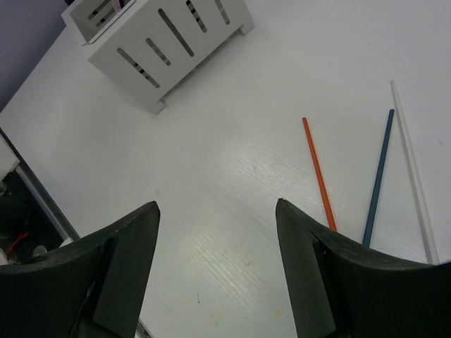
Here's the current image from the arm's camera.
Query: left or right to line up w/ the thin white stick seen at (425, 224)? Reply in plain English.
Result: The thin white stick seen at (425, 224) is positioned to the gripper's right.
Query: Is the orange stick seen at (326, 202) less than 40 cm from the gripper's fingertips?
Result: yes
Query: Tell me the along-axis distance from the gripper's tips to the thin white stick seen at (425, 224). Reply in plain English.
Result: Depth-wise, along the approach, the thin white stick seen at (425, 224) lies in front of the fingers by 39 mm.
